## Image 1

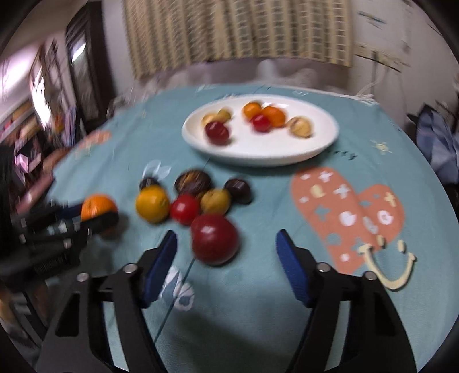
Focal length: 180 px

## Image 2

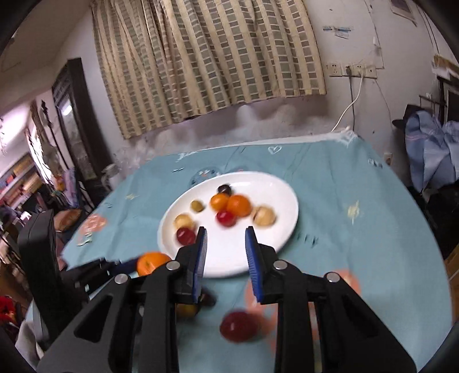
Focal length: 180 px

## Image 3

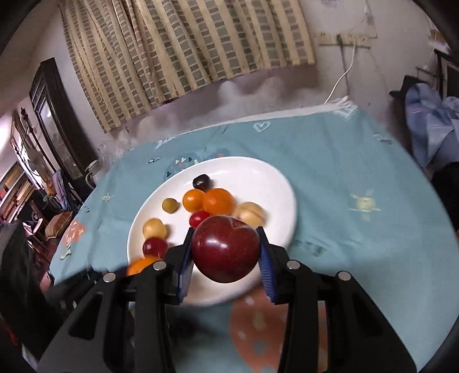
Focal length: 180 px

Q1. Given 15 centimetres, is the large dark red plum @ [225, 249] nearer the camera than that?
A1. Yes.

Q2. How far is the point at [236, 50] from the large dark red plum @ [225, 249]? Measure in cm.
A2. Approx. 86.5 centimetres.

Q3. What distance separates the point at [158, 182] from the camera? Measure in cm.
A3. Approx. 39.1 centimetres.

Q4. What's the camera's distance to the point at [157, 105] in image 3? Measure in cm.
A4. Approx. 81.9 centimetres.

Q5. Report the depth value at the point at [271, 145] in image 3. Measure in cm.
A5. Approx. 35.4 centimetres.

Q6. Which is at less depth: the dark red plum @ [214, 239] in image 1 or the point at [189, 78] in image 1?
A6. The dark red plum @ [214, 239] in image 1.

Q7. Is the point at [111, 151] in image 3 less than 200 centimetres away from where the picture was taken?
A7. Yes.

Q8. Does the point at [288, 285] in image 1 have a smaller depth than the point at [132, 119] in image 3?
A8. Yes.

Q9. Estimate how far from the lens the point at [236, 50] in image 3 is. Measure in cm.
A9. Approx. 63.5 centimetres.

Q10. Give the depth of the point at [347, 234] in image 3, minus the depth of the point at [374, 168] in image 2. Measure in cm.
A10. -13.2 centimetres.

